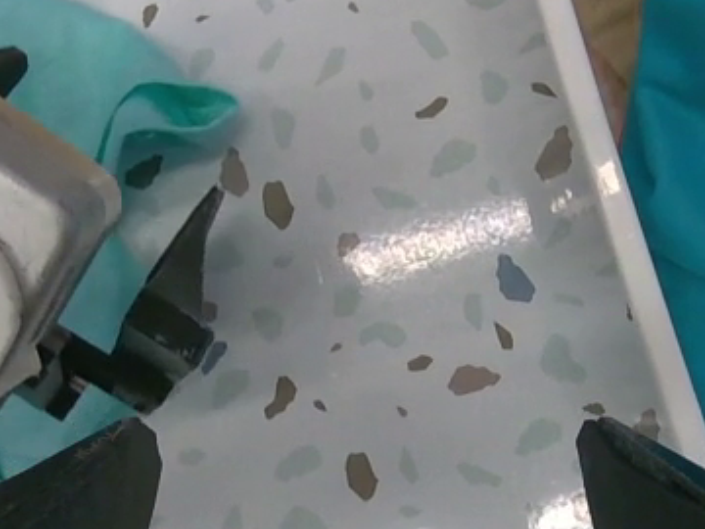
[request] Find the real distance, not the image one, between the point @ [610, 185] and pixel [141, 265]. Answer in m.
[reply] 0.201
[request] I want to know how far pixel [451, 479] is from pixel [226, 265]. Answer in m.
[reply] 0.131
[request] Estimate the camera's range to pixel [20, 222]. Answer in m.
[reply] 0.124
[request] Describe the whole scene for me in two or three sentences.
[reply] The camera looks down on a shiny white surface speckled with brown, pale green and blue-grey flecks, with a raised white rim along the right. A light teal cloth lies on the left, partly hidden by a silver-grey device with black parts, and darker teal-blue fabric shows beyond the rim. Dark gripper tips poke in from the two bottom corners.
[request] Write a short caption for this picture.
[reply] Gripper above a speckled surface and teal cloth
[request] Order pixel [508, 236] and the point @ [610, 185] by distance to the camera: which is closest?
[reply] point @ [610, 185]
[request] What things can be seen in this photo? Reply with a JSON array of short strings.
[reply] ["white speckled surface with a raised white rim", "light teal cloth", "darker teal-blue fabric", "silver-grey device with black parts", "dark gripper fingertips"]
